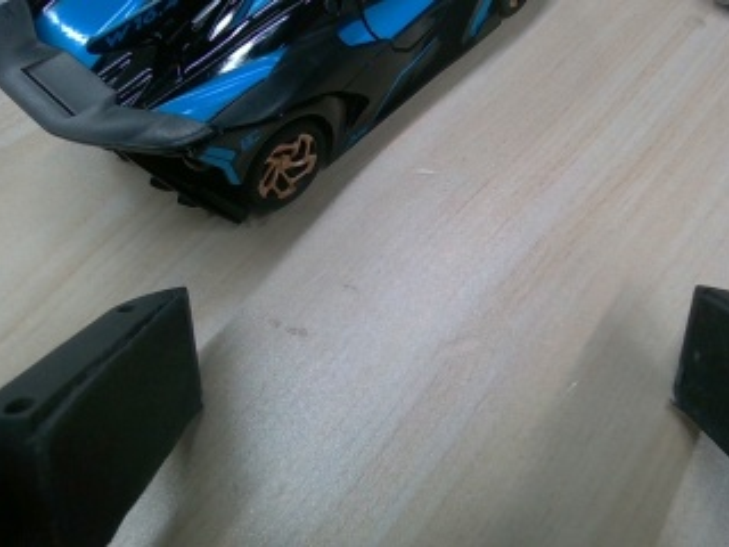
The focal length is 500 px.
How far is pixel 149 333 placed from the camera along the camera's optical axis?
71 mm

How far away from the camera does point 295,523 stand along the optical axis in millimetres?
89

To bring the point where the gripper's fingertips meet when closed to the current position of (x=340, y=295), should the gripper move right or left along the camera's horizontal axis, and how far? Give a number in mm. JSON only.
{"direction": "left", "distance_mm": 20}

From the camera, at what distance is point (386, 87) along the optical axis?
0.401 feet

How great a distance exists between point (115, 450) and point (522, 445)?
6.9 centimetres

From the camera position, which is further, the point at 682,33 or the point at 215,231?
the point at 682,33

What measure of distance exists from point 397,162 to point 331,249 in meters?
0.029

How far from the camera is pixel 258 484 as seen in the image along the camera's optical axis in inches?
3.62

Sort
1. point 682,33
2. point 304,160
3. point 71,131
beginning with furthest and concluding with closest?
1. point 682,33
2. point 304,160
3. point 71,131

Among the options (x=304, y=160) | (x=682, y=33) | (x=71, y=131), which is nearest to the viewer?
(x=71, y=131)

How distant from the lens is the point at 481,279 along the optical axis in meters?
0.109

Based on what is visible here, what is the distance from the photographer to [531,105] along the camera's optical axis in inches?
5.21

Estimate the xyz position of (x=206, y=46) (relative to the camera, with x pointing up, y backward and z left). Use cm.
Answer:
(4.6, -10.1, 3.2)

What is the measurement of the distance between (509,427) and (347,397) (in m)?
0.032

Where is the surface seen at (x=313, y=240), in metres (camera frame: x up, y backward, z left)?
(0.008, -0.115, 0.012)

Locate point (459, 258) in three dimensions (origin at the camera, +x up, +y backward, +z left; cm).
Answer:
(0.3, -11.2, -2.2)

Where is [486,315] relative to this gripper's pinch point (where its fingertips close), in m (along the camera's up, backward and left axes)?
(-0.002, 0.007, -0.011)

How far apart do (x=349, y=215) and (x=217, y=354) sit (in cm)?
4.3

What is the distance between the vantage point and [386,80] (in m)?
0.120

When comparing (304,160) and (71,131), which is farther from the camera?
(304,160)

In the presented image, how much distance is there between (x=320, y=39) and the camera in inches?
4.16

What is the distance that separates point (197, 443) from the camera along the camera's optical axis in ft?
0.313

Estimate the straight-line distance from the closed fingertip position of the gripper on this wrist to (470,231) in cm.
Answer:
2.0

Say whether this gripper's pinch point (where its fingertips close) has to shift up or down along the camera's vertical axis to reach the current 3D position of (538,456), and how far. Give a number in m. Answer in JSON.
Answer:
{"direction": "down", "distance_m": 0.027}

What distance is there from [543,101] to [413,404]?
0.296 ft

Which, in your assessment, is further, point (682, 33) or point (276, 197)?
point (682, 33)

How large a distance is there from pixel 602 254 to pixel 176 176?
0.323 ft
